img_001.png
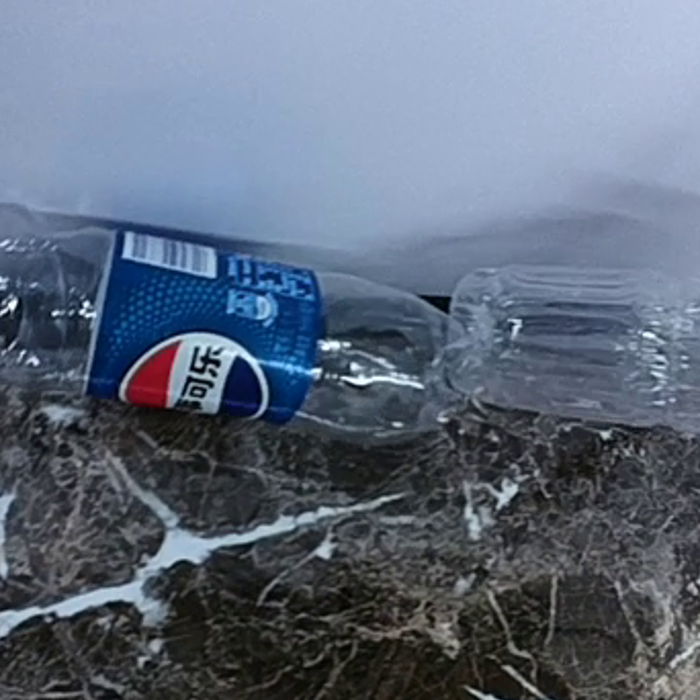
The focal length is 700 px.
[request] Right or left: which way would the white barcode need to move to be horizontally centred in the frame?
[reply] right
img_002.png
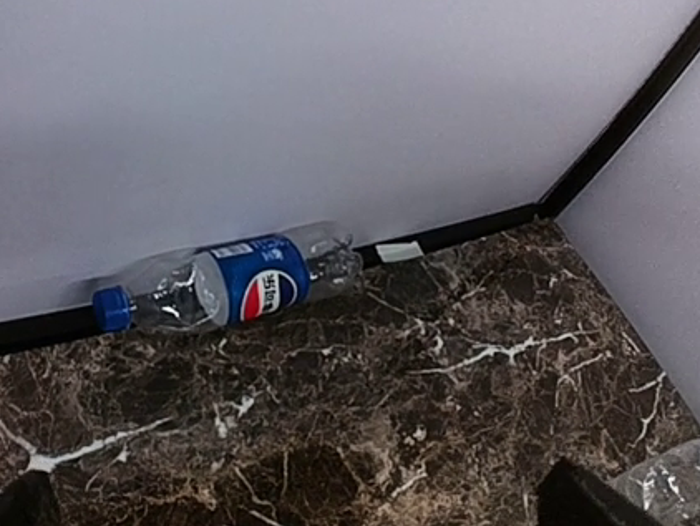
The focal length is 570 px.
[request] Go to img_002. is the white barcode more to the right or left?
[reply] left
